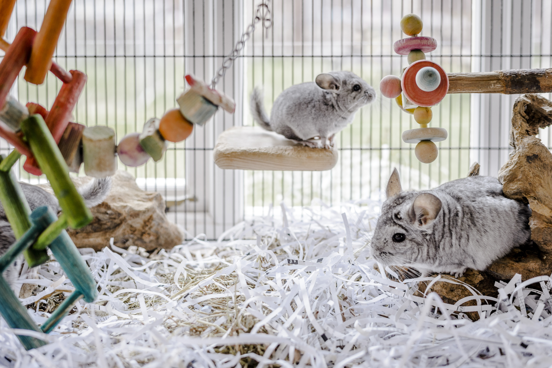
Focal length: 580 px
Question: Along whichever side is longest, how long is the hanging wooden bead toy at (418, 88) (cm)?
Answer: 17

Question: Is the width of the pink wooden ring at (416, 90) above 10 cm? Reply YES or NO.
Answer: NO

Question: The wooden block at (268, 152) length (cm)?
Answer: 17

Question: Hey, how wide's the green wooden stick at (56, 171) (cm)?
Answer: 2

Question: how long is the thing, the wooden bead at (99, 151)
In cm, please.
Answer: 5

